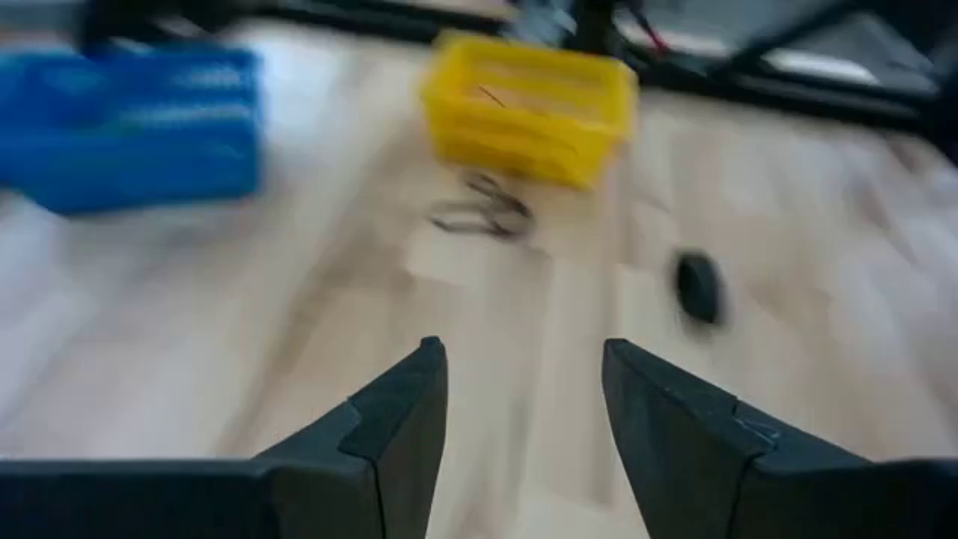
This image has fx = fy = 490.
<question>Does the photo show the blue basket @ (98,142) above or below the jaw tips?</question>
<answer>above</answer>
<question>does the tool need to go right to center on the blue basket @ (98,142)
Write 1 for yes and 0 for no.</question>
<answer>0</answer>
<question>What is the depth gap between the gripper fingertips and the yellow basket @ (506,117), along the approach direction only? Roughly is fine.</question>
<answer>around 10in</answer>
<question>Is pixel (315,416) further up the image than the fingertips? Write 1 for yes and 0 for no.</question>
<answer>0</answer>
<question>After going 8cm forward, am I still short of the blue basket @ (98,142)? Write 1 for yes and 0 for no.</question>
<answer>1</answer>
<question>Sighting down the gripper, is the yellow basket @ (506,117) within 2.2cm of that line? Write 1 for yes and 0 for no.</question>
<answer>0</answer>
